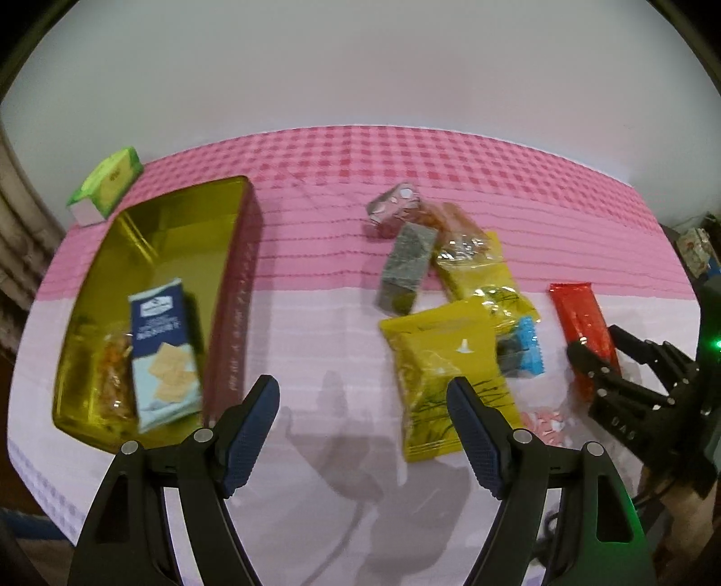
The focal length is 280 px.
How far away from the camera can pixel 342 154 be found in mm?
308

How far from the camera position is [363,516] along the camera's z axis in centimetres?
13.0

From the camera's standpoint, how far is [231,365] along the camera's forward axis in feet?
0.50

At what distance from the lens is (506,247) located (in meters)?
0.23

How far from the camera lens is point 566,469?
53 millimetres

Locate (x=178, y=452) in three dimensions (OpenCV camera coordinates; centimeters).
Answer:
(-5.2, 4.2, 5.8)

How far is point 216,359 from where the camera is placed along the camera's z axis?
0.446 feet

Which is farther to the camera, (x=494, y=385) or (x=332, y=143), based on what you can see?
(x=332, y=143)

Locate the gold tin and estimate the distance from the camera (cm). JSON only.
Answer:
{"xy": [149, 253], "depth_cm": 23.2}

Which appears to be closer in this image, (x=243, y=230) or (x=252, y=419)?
(x=252, y=419)

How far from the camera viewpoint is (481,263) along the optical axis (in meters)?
0.18

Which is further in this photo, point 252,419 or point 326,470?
point 326,470

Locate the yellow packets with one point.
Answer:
[444, 374]

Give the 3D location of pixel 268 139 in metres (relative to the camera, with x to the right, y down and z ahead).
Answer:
(-0.136, -0.245, 0.341)

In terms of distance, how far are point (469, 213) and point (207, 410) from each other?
0.28 meters

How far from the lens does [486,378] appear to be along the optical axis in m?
0.14

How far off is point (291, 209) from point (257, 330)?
13.0 centimetres

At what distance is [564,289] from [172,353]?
0.32m

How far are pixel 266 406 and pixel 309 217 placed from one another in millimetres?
198
